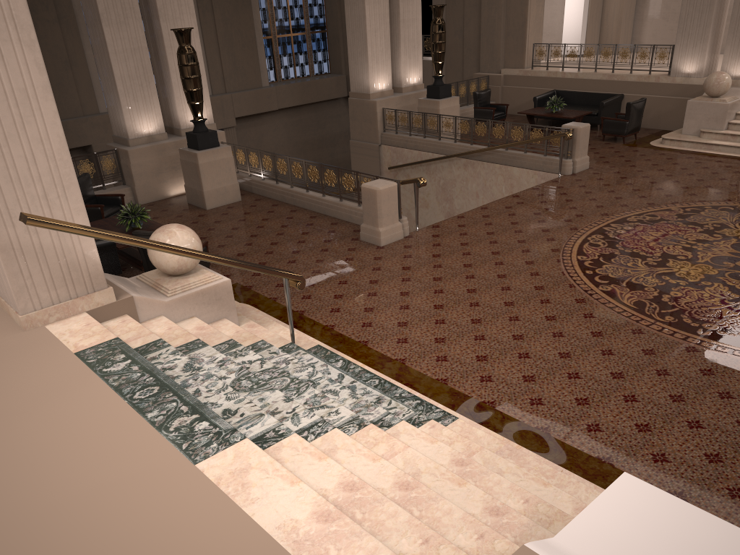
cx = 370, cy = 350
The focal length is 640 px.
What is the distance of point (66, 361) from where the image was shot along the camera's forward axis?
4.51 metres

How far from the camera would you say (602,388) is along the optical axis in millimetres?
5536

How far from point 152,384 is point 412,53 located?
13.3m

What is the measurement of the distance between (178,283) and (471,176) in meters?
8.77

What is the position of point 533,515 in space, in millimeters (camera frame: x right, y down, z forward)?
(939, 947, 3653)

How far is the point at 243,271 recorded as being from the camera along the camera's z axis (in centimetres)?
842

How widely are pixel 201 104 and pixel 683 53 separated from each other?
10.3 metres

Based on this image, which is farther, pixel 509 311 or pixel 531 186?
pixel 531 186

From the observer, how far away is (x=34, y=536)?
302cm

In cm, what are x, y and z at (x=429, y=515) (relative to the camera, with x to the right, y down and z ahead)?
(31, 87, 335)

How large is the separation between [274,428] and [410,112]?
1168 centimetres

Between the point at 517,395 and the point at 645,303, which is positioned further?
the point at 645,303

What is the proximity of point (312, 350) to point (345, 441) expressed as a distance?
89.9 inches

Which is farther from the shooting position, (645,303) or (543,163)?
(543,163)

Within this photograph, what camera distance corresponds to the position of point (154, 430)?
12.2 feet

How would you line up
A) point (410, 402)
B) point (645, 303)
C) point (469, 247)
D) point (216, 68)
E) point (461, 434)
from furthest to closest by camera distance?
point (216, 68), point (469, 247), point (645, 303), point (410, 402), point (461, 434)

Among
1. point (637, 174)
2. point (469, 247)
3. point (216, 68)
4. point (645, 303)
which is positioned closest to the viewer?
point (645, 303)

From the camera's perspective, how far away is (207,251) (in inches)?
316

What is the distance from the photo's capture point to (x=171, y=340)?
5272 millimetres

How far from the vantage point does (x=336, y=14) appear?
21.1 m

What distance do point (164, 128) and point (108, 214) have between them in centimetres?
251

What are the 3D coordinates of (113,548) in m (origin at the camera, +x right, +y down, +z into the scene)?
(-1.18, 0.91, 2.92)

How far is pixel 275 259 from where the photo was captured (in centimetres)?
875
